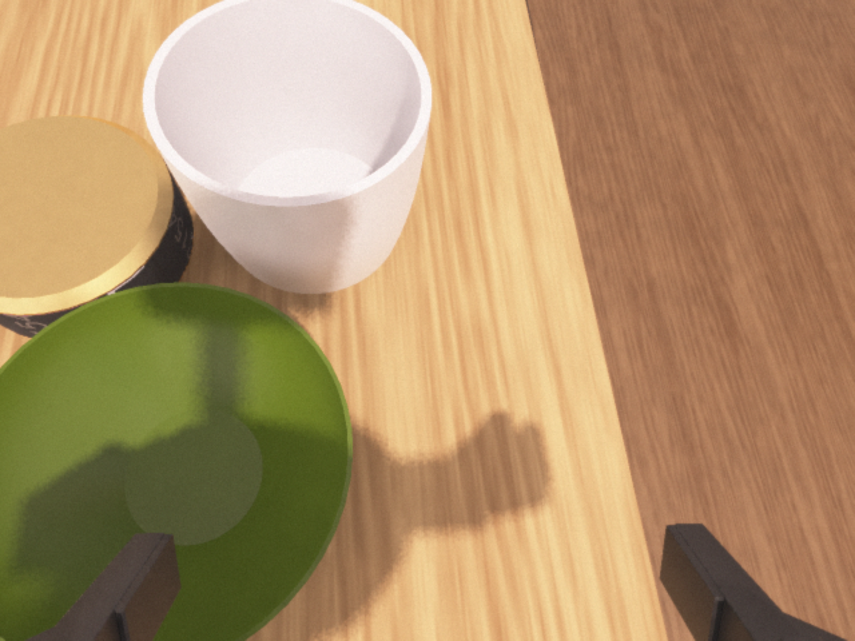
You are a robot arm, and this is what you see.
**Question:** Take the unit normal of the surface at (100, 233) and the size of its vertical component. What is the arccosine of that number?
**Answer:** About 0°

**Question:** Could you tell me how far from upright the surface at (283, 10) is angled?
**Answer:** About 0°

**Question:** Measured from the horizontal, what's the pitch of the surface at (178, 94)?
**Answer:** About 89°

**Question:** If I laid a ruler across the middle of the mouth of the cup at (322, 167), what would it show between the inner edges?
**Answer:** About 8.4 cm

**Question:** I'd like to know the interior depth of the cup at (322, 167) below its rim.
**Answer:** About 7.2 cm

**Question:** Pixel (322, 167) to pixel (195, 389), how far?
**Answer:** About 11.3 cm

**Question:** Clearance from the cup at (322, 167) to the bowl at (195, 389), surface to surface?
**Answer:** About 1.5 cm

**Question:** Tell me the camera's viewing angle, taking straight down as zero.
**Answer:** About 23°

